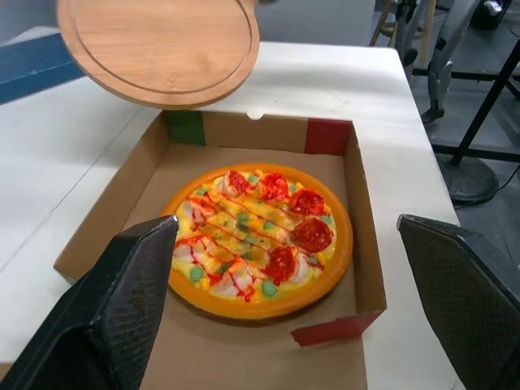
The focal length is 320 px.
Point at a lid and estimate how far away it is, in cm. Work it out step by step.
Position in the image: (172, 54)
Opposite edges: (71, 54), (257, 54)
Size in the image = 257 - 71 = 186 px
True size ≈ 18.6 cm
Distance = focal length × true size / size in the image = 320 × 18.6 / 186 = 32.0 cm
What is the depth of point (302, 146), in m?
0.379
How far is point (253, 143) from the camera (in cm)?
38.5
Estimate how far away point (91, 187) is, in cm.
34.9
